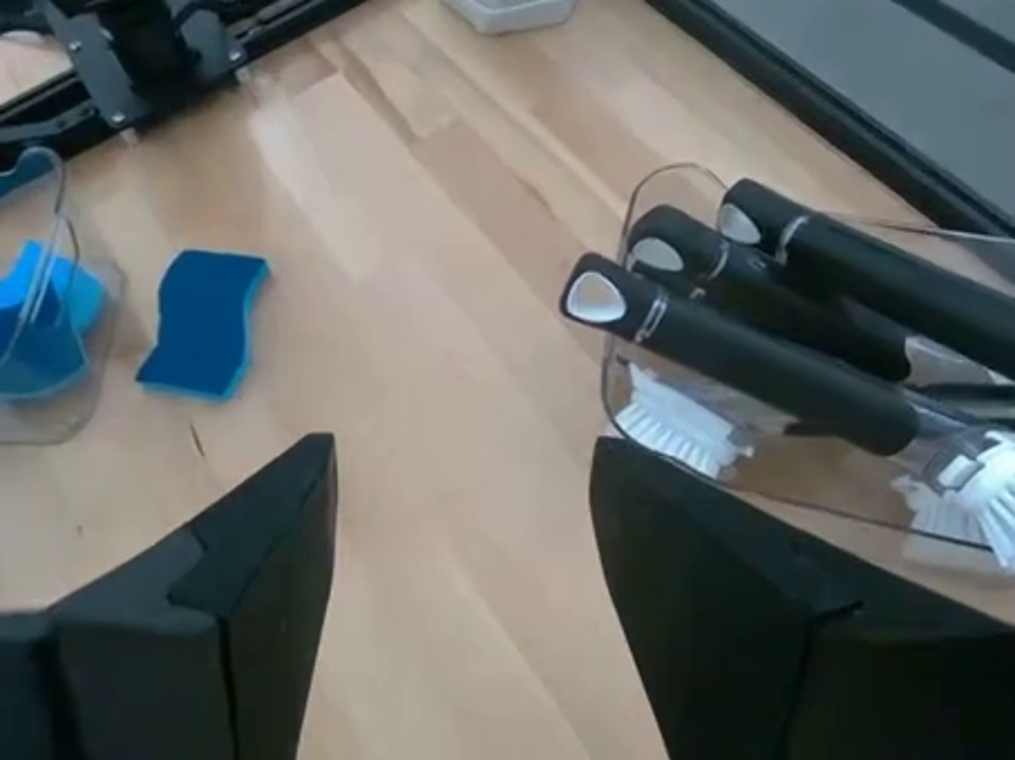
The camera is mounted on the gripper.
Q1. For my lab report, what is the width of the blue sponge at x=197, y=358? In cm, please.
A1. 6.4 cm

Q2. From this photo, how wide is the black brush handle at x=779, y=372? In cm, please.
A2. 2.8 cm

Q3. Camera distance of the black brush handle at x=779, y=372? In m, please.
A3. 0.330 m

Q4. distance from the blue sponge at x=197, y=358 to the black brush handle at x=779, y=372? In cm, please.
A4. 34.2 cm

